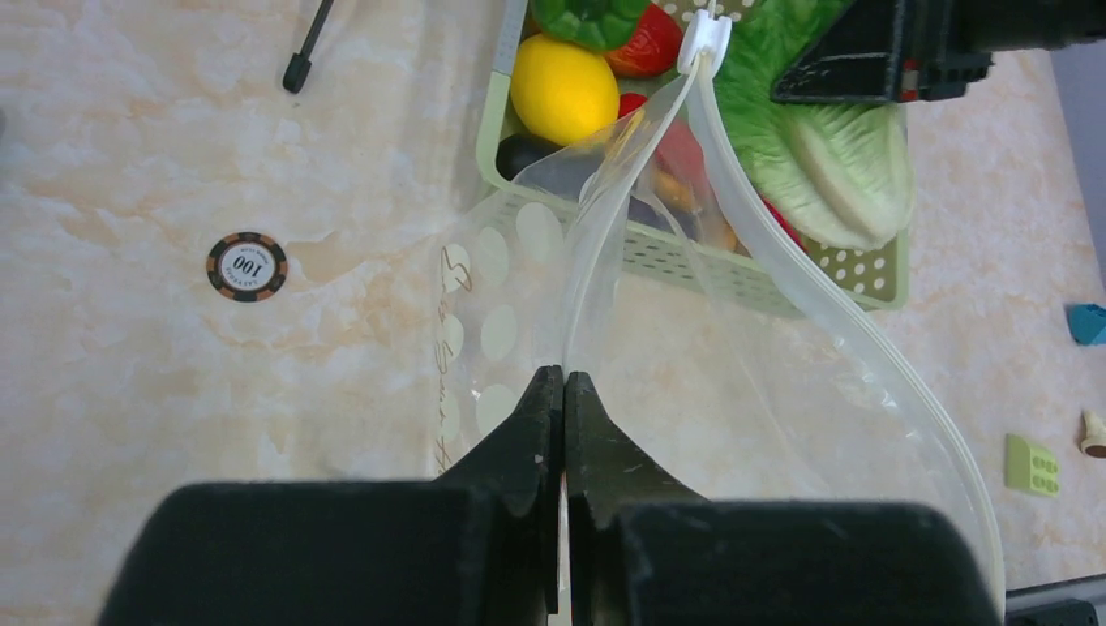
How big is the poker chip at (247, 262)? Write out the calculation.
Actual span ≈ 3.9 cm
Opposite edges: (247, 232), (247, 301)
Span in the image = 301 − 232 = 69 px
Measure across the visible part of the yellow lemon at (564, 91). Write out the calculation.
Actual span ≈ 5.8 cm
Opposite edges: (549, 140), (579, 47)
Span in the image = √((579 − 549)² + (140 − 47)²) = 98 px
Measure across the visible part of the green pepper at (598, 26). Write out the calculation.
Actual span ≈ 5.7 cm
Opposite edges: (539, 26), (637, 26)
Span in the image = 637 − 539 = 98 px
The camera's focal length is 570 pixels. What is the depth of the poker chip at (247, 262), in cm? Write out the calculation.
Distance = focal length × actual span / span in the image = 570 × 3.9 / 69 = 32.2 cm
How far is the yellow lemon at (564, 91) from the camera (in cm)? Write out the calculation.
Distance = focal length × actual span / span in the image = 570 × 5.8 / 98 = 33.7 cm
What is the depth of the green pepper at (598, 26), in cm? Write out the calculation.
Distance = focal length × actual span / span in the image = 570 × 5.7 / 98 = 33.2 cm
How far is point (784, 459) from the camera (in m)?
0.412
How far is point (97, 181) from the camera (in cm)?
29.3
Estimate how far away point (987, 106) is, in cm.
59.8
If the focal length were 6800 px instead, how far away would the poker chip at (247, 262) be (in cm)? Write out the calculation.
Distance = focal length × actual span / span in the image = 6800 × 3.9 / 69 = 384.3 cm
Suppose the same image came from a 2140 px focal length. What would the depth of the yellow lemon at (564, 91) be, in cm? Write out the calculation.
Distance = focal length × actual span / span in the image = 2140 × 5.8 / 98 = 126.7 cm
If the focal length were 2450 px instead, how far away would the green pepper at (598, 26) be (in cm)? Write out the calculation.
Distance = focal length × actual span / span in the image = 2450 × 5.7 / 98 = 142.5 cm
